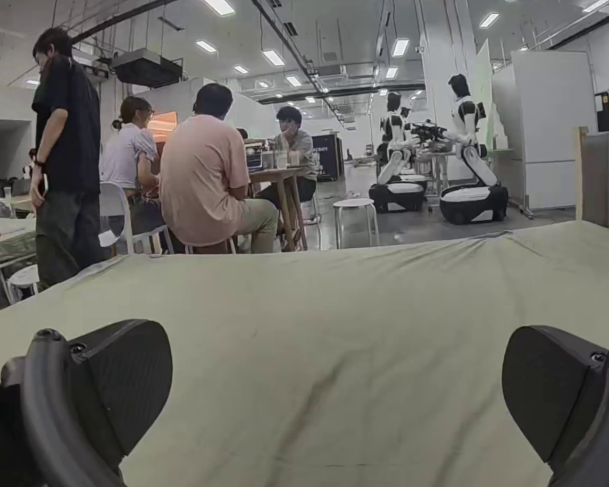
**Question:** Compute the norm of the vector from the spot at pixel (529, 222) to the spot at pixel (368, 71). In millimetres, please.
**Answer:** 6257 mm or so.

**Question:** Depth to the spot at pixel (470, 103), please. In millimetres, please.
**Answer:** Its depth is about 2370 mm.

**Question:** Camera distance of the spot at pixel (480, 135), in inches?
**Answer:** Maybe 109.6 in.

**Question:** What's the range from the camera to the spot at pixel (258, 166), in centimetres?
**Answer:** The spot at pixel (258, 166) sits about 203.1 cm away.

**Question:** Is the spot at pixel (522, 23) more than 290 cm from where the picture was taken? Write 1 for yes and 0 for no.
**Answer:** 1

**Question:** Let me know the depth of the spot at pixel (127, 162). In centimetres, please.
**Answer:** Maybe 152.8 cm.

